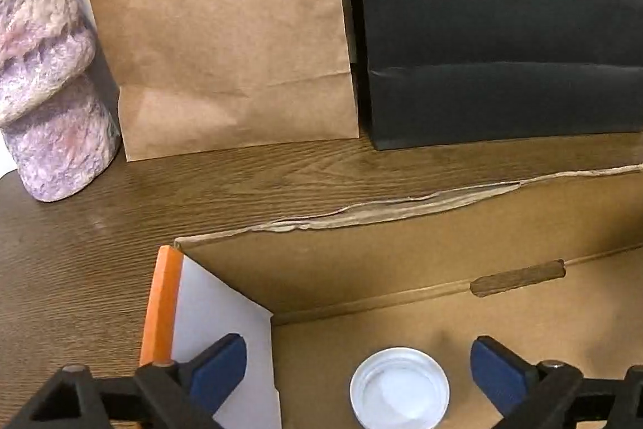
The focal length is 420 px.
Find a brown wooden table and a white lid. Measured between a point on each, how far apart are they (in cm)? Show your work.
Brown wooden table: pixel (55, 248), depth ≈ 26.0 cm
White lid: pixel (399, 394), depth ≈ 16.1 cm
Offset across the image ≈ 25.8 cm
Depth offset = 26.0 − 16.1 = 9.9 cm
Straight-line distance = √(offset across the image² + depth offset²) = √(25.8² + 9.9²) = 27.6 cm
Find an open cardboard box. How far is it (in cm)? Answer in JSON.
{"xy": [418, 259], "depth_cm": 19.2}
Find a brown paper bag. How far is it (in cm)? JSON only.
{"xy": [228, 8], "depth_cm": 24.8}
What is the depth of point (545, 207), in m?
0.18
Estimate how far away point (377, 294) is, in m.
0.21
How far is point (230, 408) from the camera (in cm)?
13.4
